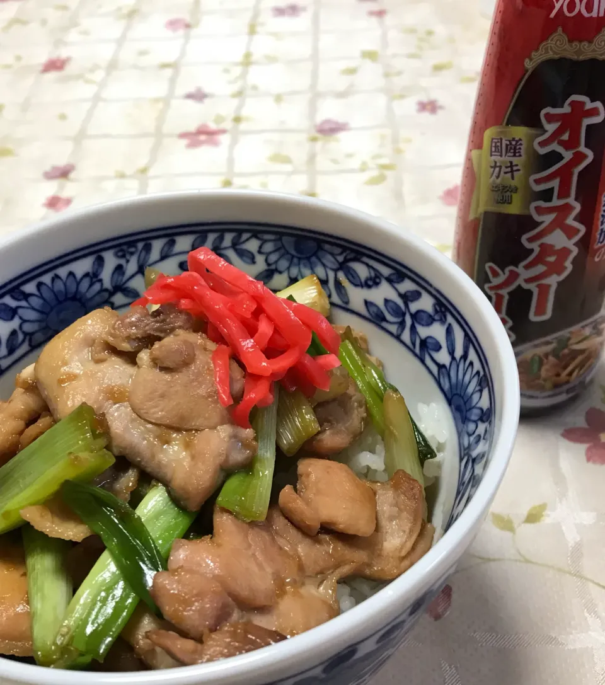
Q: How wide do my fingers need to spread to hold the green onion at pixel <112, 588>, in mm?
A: 13 millimeters
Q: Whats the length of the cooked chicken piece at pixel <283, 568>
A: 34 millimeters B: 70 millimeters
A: B
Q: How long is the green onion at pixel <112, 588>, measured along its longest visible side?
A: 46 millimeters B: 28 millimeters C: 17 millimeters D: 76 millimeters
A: A
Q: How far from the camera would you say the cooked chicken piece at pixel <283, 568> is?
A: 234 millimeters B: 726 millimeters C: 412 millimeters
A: A
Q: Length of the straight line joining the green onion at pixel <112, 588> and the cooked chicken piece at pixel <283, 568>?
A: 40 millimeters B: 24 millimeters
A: A
